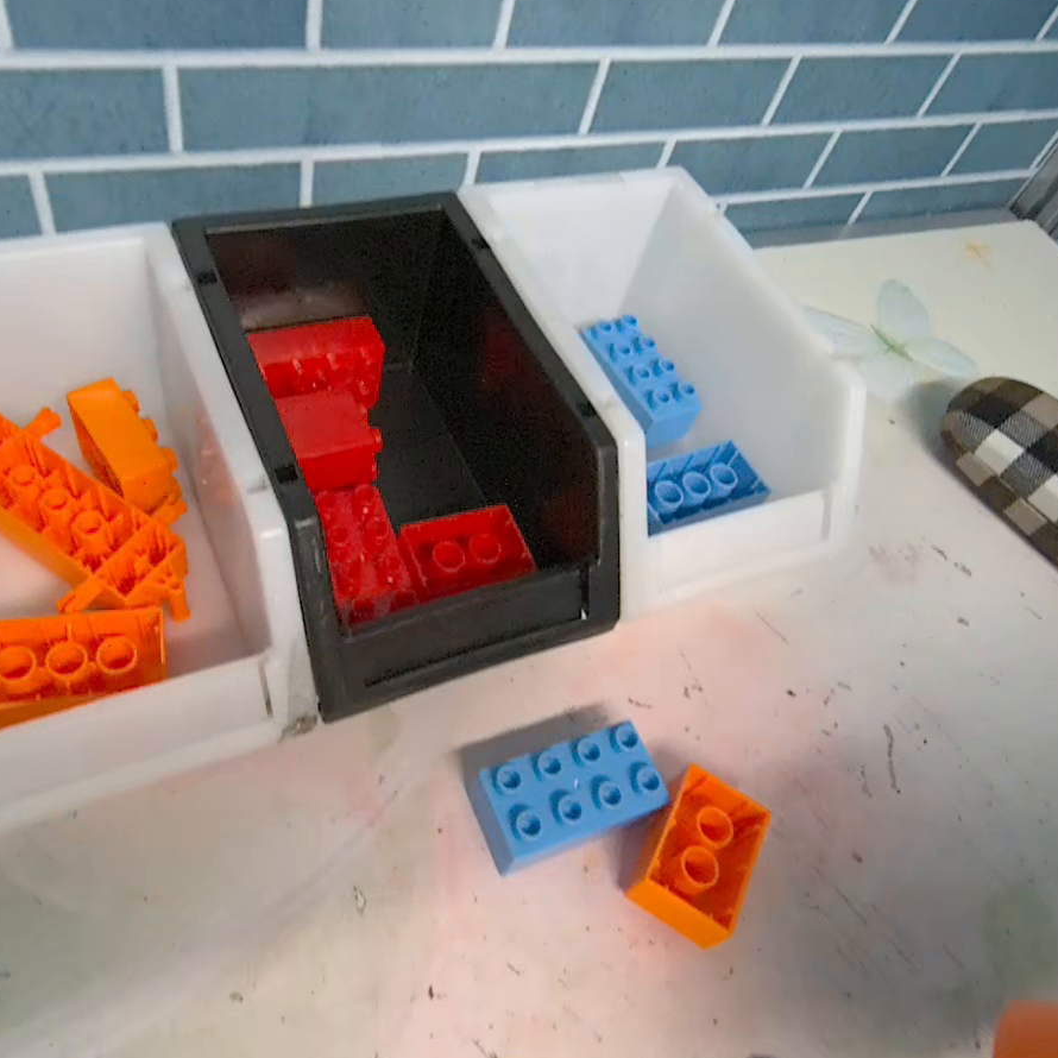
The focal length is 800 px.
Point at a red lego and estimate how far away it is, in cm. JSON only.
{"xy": [467, 549], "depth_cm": 31.9}
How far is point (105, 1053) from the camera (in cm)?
23.5
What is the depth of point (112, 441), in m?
0.304
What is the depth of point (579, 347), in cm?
30.2
